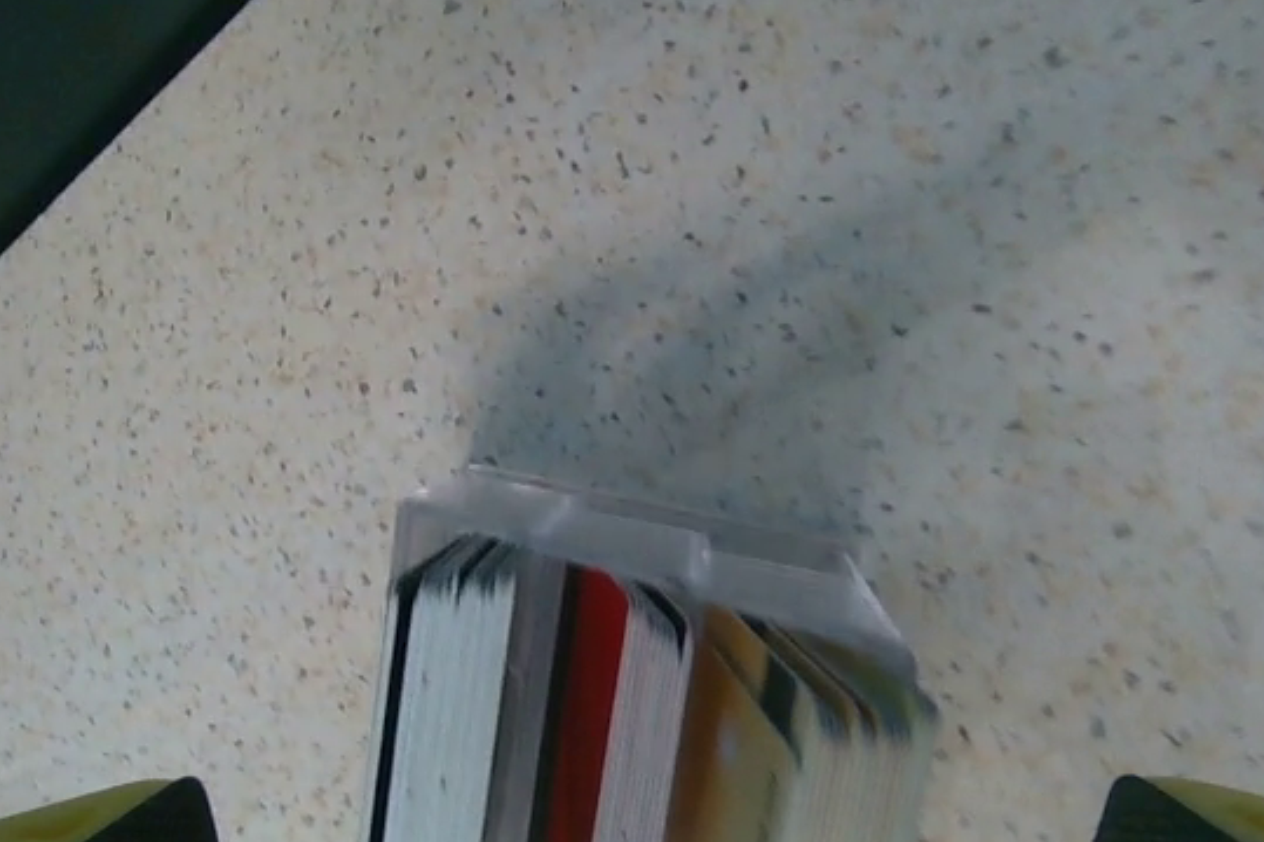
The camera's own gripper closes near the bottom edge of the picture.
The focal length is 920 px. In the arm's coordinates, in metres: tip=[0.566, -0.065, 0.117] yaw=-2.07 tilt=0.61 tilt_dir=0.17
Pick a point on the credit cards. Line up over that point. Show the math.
Credit cards: pixel (639, 826)
Spot straight below the gripper: (750, 744)
Offset right in the picture ≈ -0.018 m
Offset up in the picture ≈ -0.015 m
Picture right, in the arm's axes = (cos(yaw), sin(yaw)) = (cos(-2.07), sin(-2.07)) = (-0.479, -0.878)
Picture up, in the arm's axes = (-sin(yaw), cos(yaw)) = (0.878, -0.479)
Move = offset right × picture right + offset up × picture up = -0.018 × (-0.479, -0.878) + (-0.015) × (0.878, -0.479) = (-0.005, 0.023) m
New position = tip + move = (0.566, -0.065) + (-0.005, 0.023) = (0.561, -0.042) m
Distance to move = √((-0.005)² + 0.023²) = 0.024 m
Already lined up (within 0.02 m)? 0.024 ≥ 0.02, so no
